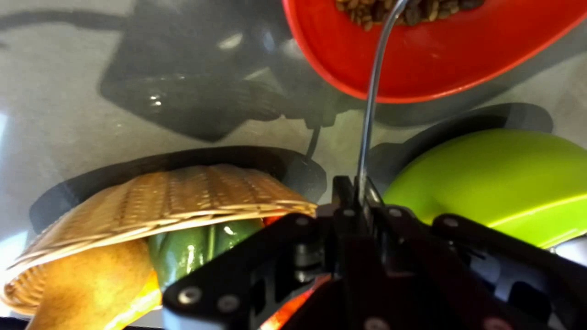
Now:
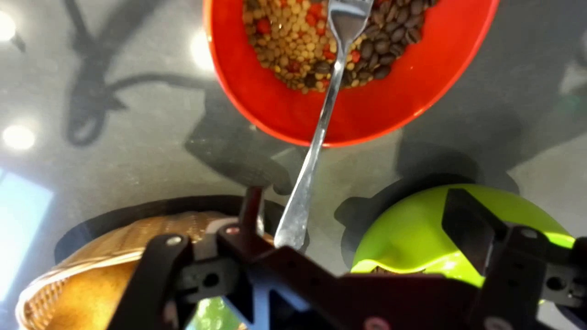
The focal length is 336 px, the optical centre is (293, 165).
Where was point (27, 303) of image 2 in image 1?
[9, 283]
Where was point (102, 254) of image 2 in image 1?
[99, 231]
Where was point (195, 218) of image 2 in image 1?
[206, 177]
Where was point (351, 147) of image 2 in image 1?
hidden
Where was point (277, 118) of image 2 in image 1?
[335, 55]
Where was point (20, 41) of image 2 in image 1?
out of view
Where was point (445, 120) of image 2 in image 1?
hidden
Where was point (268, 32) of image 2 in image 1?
out of view
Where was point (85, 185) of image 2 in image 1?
[59, 139]
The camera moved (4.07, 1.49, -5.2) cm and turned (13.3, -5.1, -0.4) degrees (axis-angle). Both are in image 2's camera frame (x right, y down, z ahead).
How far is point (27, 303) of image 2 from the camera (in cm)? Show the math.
In image 1: (9, 283)
Lens distortion: small
Without the rotation = (9, 283) rotated by (-13.3, 5.1, 0.4) degrees = (28, 365)
Shift in y = 365 − 303 = 62 px
Pixels from centre = 365 − 165 = 200 px
Depth = (focal length × move down − pixels from centre × move ahead) / shift = (336 × 1.49 − 200 × (-5.2)) / 62 = (500.64 − (-1040)) / 62 = 1540.64 / 62 = 24.8 cm
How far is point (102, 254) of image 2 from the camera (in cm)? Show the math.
In image 1: (99, 231)
Lens distortion: small
Without the rotation = (99, 231) rotated by (-13.3, 5.1, 0.4) degrees = (124, 311)
Shift in y = 311 − 254 = 57 px
Pixels from centre = 311 − 165 = 146 px
Depth = (focal length × move down − pixels from centre × move ahead) / shift = (336 × 1.49 − 146 × (-5.2)) / 57 = (500.64 − (-759.2)) / 57 = 1259.84 / 57 = 22.1 cm
